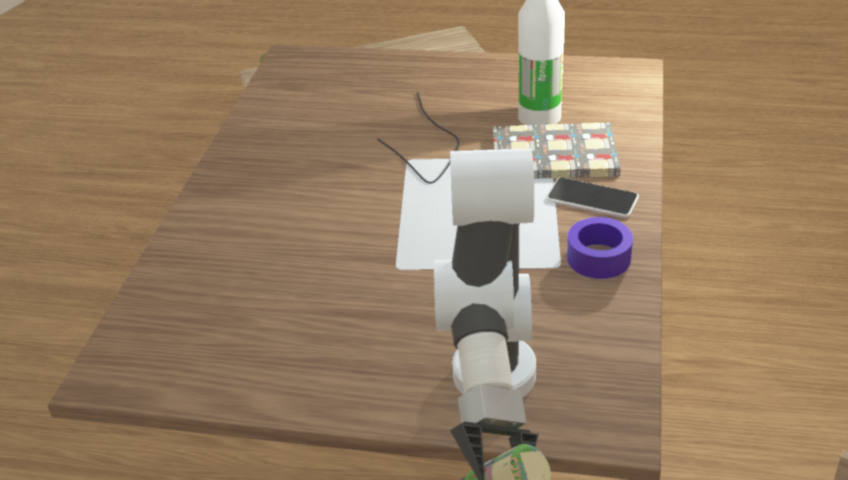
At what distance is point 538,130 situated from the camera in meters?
2.074

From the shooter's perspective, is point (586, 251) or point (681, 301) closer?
point (586, 251)

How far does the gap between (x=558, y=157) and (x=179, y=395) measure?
0.855m

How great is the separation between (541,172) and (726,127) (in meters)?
1.880

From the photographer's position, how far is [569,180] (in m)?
1.951

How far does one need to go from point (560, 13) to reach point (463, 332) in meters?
0.875

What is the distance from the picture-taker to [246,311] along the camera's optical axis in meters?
1.721

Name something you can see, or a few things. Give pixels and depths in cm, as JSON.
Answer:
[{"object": "phone", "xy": [593, 197], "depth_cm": 190.5}, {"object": "book", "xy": [564, 148], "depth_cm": 201.7}]

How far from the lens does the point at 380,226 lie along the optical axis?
188.5cm

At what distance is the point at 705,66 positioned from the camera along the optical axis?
13.032ft

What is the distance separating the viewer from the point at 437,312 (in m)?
1.365

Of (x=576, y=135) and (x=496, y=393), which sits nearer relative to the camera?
(x=496, y=393)

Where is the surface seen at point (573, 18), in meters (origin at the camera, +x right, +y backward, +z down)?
(0.629, -4.349, -0.932)

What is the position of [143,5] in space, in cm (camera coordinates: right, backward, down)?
(-127.0, -467.9, -106.1)

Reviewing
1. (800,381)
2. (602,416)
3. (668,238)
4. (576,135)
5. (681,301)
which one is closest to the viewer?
(602,416)

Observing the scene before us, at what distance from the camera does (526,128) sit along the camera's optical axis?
2.082 meters

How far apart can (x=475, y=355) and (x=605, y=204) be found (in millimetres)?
653

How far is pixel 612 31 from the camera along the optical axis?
13.906 feet
